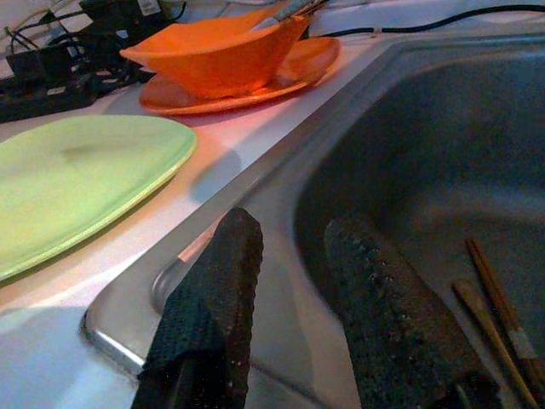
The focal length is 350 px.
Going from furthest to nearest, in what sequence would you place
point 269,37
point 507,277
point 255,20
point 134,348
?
point 255,20 > point 507,277 > point 269,37 > point 134,348

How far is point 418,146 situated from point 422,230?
0.281 feet

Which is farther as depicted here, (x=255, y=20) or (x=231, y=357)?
(x=255, y=20)

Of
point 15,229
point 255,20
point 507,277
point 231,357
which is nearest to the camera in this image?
point 231,357

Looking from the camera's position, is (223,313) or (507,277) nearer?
(223,313)

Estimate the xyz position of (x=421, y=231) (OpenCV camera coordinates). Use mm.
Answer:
(150, 32, 337)

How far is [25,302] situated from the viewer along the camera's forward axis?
0.500ft

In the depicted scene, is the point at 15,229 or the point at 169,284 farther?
the point at 15,229

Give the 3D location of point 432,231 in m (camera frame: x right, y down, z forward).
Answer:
(0.163, 0.033, 0.343)

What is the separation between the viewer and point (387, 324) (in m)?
0.062

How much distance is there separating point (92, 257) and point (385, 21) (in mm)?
425

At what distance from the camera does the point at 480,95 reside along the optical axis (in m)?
0.314

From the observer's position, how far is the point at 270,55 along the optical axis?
291 mm

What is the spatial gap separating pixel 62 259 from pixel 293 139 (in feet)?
0.494

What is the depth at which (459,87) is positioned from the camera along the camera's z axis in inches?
12.30

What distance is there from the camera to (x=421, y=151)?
0.316 metres

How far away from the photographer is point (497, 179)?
34.9cm

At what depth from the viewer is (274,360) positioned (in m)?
0.100

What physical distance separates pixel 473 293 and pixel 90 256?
1.025 ft

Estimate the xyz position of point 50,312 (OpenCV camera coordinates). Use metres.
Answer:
(-0.094, 0.048, 0.144)

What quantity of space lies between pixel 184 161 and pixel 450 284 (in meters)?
0.268

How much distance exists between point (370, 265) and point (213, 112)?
26.6 cm

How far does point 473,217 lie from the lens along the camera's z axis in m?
0.358
